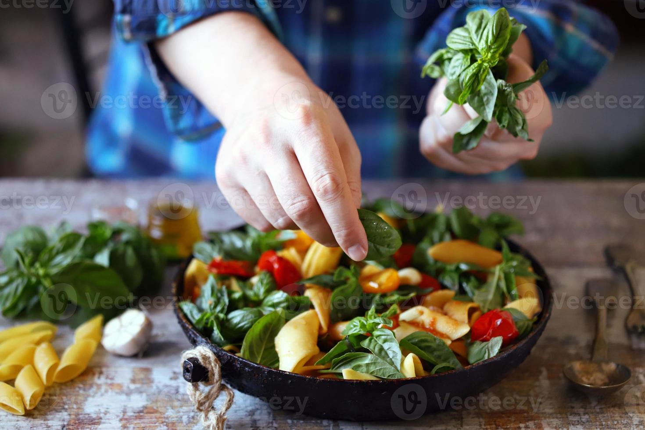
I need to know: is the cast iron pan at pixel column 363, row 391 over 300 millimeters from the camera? Yes.
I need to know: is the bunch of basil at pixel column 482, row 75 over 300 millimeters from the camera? Yes.
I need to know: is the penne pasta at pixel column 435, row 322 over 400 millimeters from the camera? Yes.
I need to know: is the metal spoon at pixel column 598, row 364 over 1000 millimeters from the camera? No.
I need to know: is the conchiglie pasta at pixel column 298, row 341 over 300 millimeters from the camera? Yes.
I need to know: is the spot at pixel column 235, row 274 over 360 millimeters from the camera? Yes.
